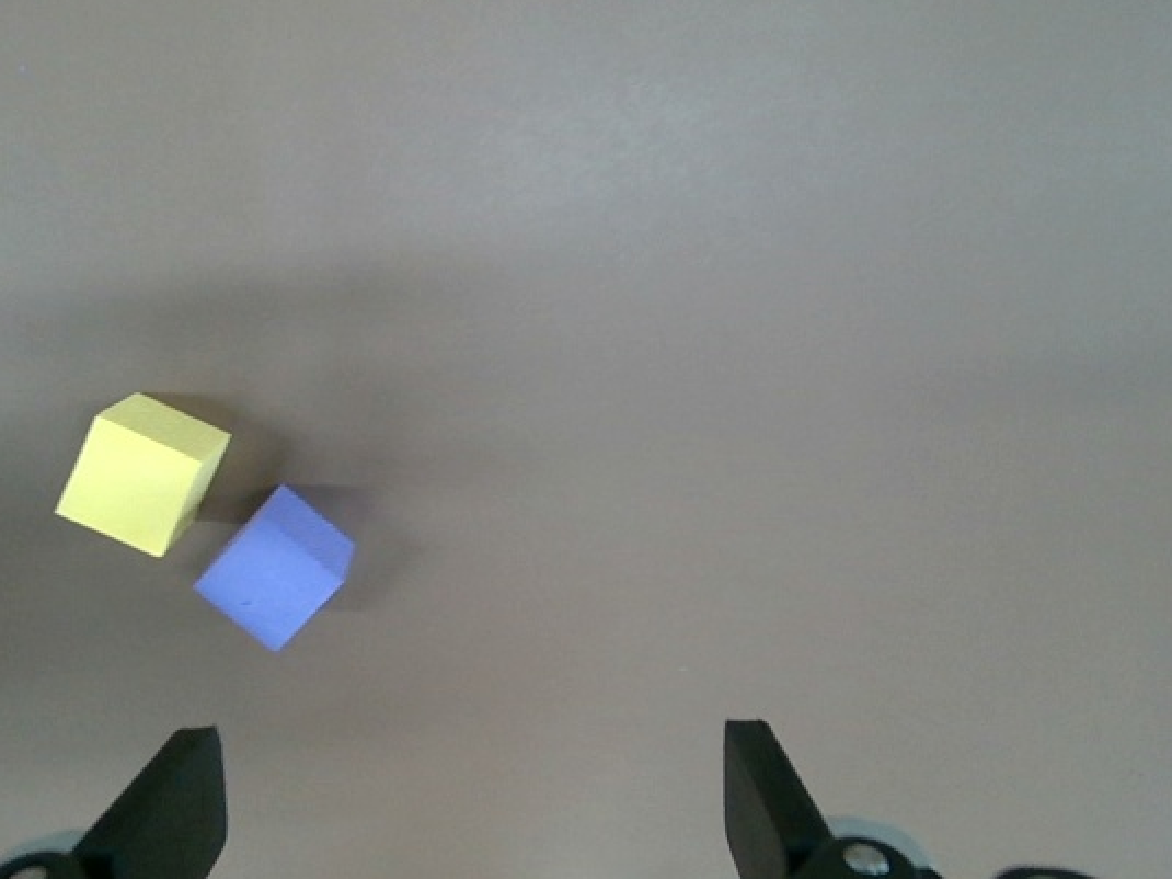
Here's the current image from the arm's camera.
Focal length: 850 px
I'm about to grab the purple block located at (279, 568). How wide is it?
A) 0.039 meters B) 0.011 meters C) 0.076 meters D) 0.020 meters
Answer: C) 0.076 meters
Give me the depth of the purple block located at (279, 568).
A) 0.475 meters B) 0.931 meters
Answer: A) 0.475 meters
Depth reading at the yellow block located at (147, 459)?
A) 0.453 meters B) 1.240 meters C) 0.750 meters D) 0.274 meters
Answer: A) 0.453 meters
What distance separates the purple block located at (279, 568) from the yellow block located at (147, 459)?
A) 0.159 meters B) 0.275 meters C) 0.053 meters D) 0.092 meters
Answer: D) 0.092 meters
